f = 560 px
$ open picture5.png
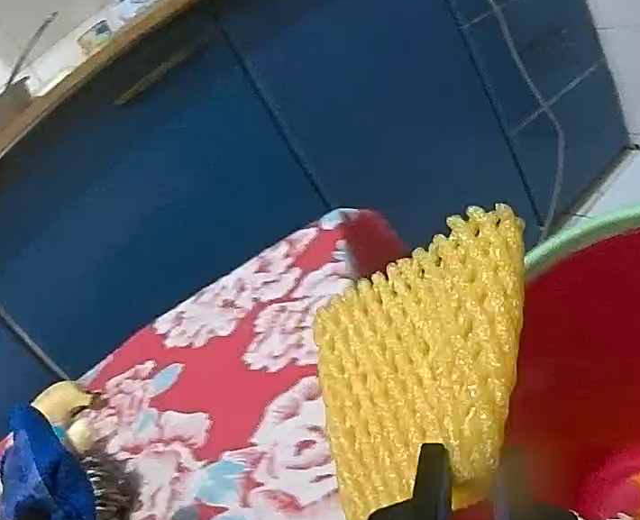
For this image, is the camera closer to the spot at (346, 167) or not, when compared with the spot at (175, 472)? no
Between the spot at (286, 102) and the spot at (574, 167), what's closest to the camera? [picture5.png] spot at (286, 102)
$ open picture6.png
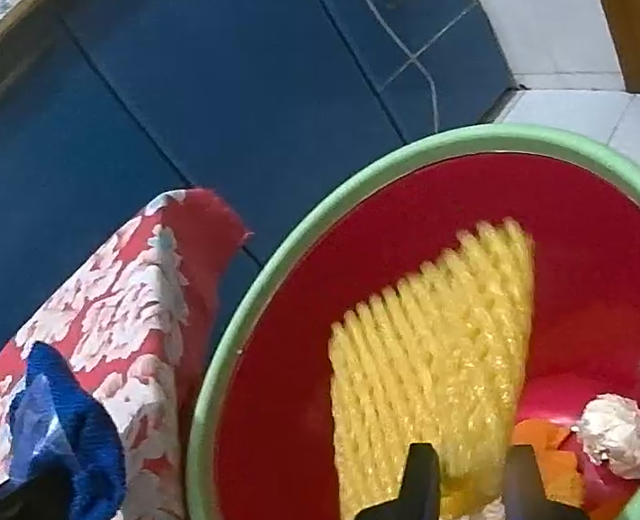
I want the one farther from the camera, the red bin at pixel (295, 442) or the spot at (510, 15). spot at (510, 15)
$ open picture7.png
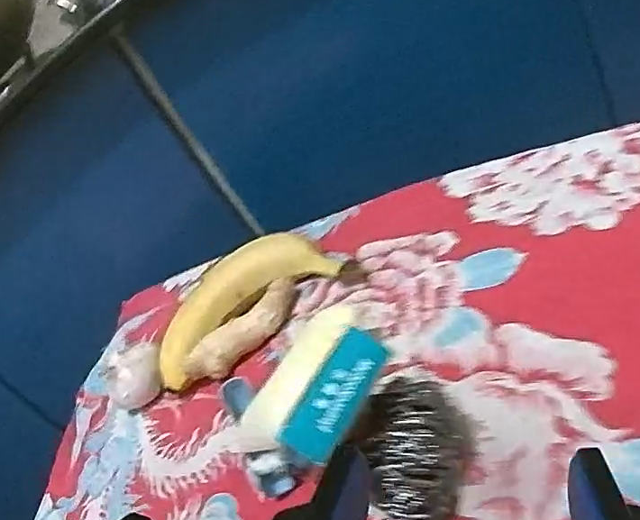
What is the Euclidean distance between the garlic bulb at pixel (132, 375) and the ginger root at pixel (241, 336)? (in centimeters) 9.4
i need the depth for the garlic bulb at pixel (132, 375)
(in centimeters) 38.2
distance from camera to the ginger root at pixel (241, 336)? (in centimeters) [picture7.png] 36.0
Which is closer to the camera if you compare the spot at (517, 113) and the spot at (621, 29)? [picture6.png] spot at (621, 29)
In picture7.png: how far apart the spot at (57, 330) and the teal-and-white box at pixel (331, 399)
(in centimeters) 54.6
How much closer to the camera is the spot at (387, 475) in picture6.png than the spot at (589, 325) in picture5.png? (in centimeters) 19.4
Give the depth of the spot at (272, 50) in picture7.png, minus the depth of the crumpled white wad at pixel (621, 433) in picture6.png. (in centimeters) 22.3
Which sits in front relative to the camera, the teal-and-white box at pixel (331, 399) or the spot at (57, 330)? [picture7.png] teal-and-white box at pixel (331, 399)
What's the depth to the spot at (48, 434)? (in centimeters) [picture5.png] 21.7
